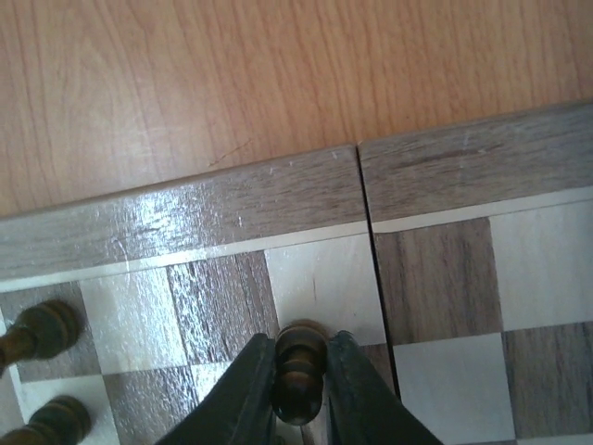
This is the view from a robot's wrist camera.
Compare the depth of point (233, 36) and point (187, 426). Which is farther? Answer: Point (233, 36).
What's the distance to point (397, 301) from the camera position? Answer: About 9.6 centimeters.
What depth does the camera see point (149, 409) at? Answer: About 11.2 centimeters.
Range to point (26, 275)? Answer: About 11.2 centimeters.
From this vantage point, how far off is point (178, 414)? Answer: About 11.0 centimeters.
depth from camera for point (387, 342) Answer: About 9.8 centimeters.
